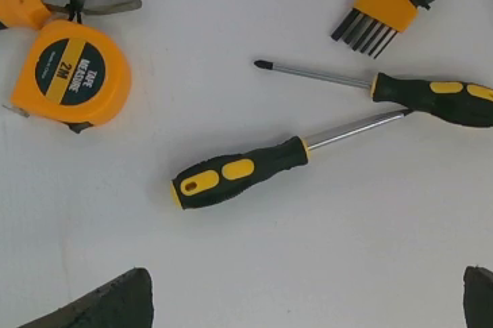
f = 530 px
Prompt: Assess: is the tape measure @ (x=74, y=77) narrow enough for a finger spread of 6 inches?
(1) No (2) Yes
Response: 2

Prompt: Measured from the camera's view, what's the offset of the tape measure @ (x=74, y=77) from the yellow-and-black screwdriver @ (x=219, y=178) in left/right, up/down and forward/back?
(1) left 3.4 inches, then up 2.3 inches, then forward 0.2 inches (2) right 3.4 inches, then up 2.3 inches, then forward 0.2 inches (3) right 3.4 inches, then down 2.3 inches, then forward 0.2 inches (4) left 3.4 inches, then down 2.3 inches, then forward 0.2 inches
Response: 1

